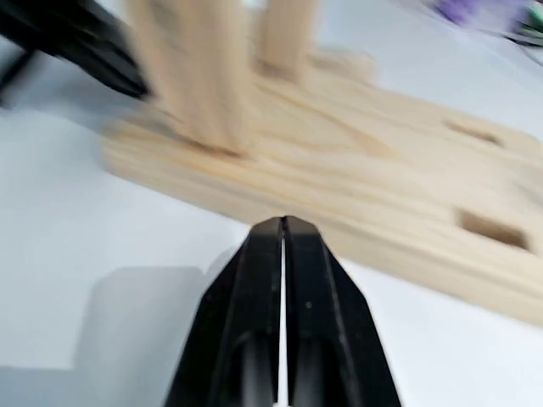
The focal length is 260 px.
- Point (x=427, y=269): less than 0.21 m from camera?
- Yes.
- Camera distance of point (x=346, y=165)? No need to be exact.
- ~0.14 m.
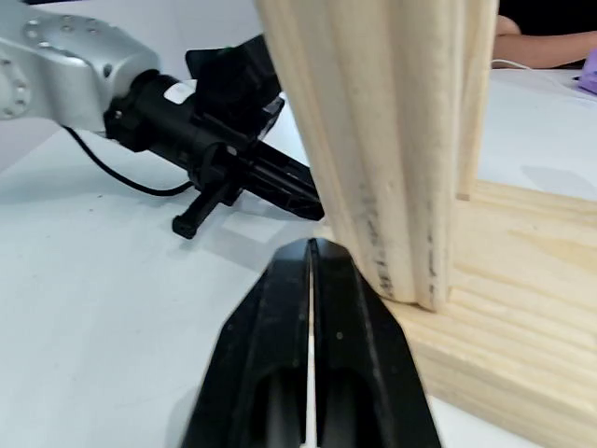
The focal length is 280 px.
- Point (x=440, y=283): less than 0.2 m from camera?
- Yes.
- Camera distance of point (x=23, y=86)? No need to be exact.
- ~0.15 m.
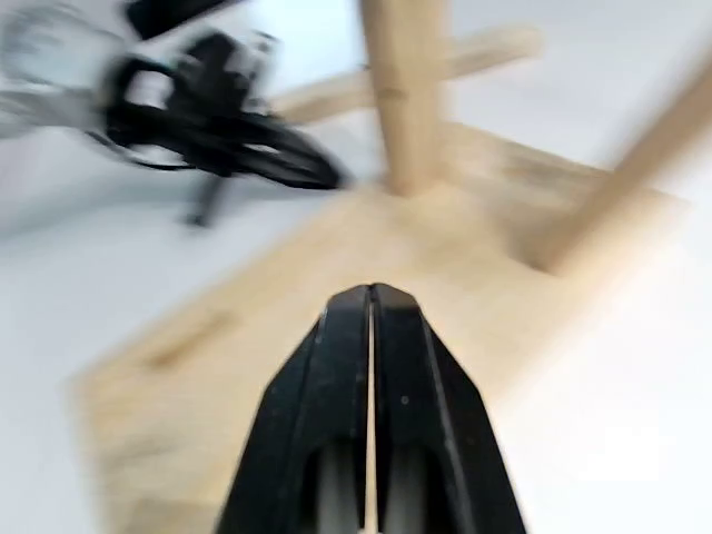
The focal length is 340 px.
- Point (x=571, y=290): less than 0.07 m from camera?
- No.
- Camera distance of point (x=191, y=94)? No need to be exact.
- ~0.21 m.
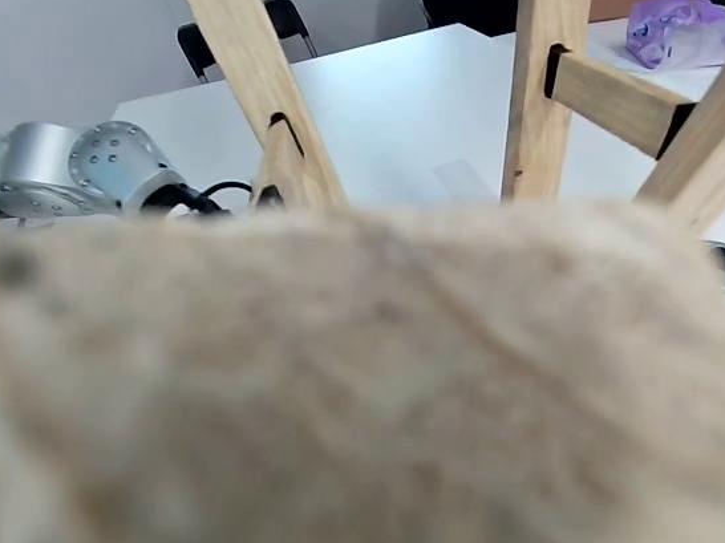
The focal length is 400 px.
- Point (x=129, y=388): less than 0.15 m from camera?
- Yes.
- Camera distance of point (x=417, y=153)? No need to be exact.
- ~0.48 m.
